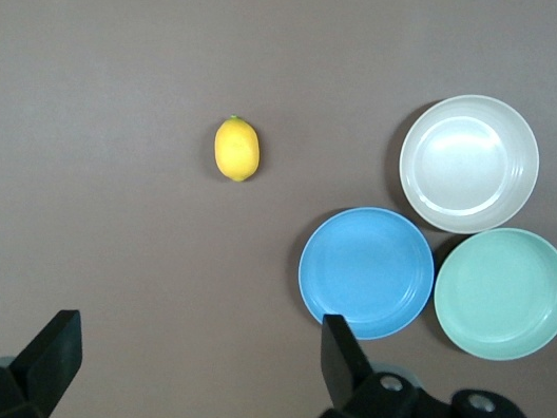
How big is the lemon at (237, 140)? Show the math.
Real span ~ 8.9 cm
Edges: (237, 116), (237, 181)
Span in the image = 181 - 116 = 65 px
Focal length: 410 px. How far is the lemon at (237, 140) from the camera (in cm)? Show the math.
Distance from the camera = focal length * real span / span in the image = 410 * 8.9 / 65 = 56.1 cm
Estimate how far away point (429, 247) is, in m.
0.617
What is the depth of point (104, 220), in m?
0.624
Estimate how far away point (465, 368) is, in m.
0.623
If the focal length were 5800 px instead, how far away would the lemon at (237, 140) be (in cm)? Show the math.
Distance from the camera = focal length * real span / span in the image = 5800 * 8.9 / 65 = 794.2 cm
